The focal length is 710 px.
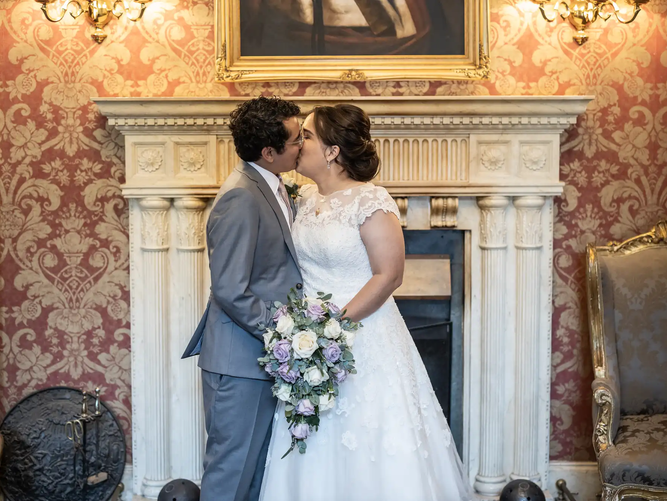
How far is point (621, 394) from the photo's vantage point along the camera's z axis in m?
3.27

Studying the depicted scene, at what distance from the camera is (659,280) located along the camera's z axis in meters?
3.32

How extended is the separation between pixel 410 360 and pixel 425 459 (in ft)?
1.18

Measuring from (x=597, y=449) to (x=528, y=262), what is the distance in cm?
95

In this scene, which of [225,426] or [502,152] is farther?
[502,152]

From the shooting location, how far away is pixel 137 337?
11.7 feet

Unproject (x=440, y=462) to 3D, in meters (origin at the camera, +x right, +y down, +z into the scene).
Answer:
(0.39, 0.78, 2.62)

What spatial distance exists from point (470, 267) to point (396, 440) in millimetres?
1368

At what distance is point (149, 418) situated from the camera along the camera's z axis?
11.8ft

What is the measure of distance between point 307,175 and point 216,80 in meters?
1.04

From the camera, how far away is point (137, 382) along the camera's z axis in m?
3.58

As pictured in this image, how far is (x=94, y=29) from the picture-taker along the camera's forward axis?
11.3 feet

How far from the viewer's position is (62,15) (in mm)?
3260

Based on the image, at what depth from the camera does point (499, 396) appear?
357 centimetres

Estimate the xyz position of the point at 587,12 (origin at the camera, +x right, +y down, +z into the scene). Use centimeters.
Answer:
(121, -113, 336)

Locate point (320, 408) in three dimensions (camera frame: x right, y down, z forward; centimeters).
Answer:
(-4, 53, 240)

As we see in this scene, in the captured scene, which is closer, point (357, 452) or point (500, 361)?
point (357, 452)

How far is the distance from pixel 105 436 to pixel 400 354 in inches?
72.8

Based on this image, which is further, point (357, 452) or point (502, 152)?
point (502, 152)

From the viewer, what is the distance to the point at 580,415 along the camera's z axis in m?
3.69

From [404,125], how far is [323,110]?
2.76 ft
